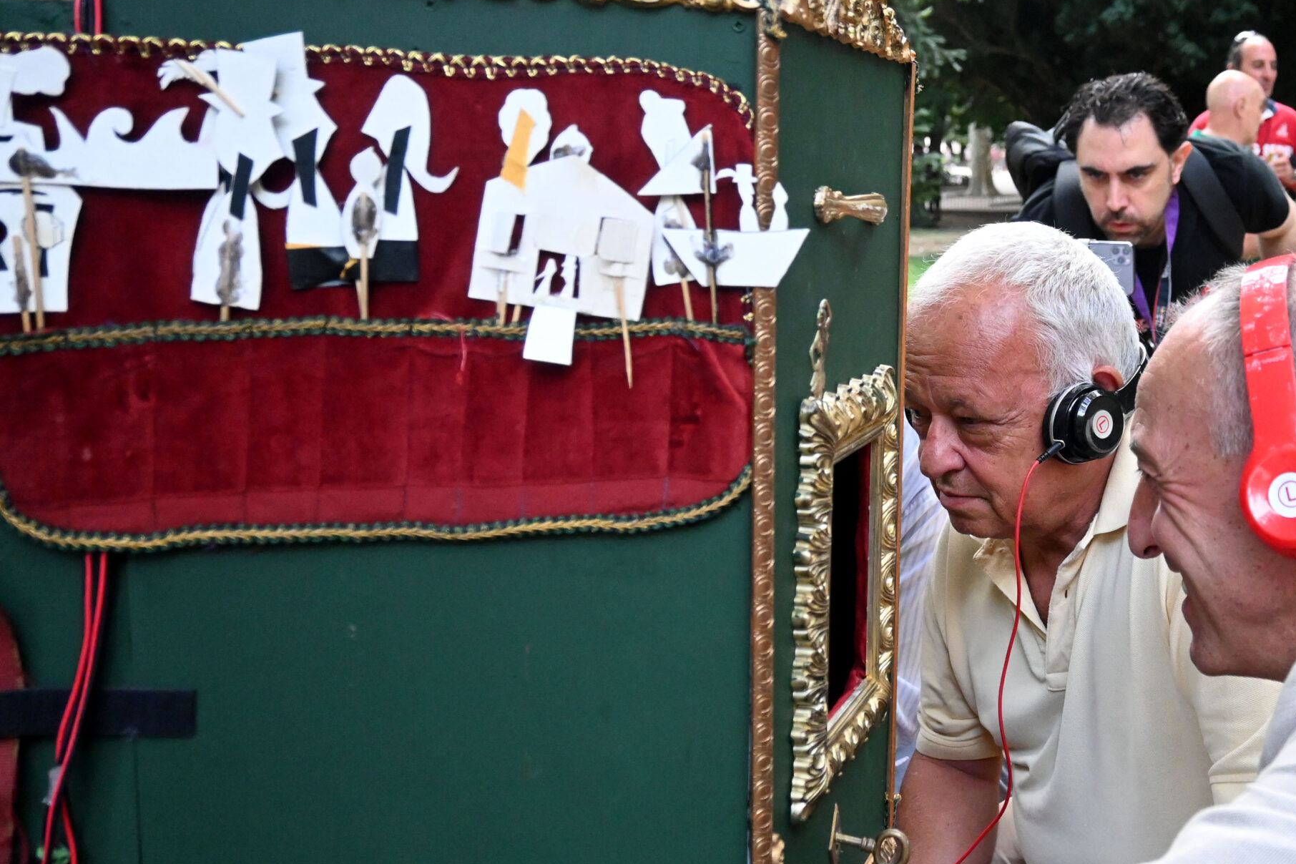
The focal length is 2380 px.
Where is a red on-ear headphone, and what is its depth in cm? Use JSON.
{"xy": [1284, 443], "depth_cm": 144.9}
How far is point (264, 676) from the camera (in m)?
1.482
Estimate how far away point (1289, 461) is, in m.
1.442
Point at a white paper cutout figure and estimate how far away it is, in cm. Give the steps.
Pixel: (234, 177)
Endpoints: (226, 306), (240, 52)
Span in the image = sqrt((240 - 226)**2 + (306 - 52)**2) = 254 px
True span ~ 15.5 cm
Distance from the camera = focal length * true span / span in the image = 2380 * 15.5 / 254 = 145.2 cm
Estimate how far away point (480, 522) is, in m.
1.500
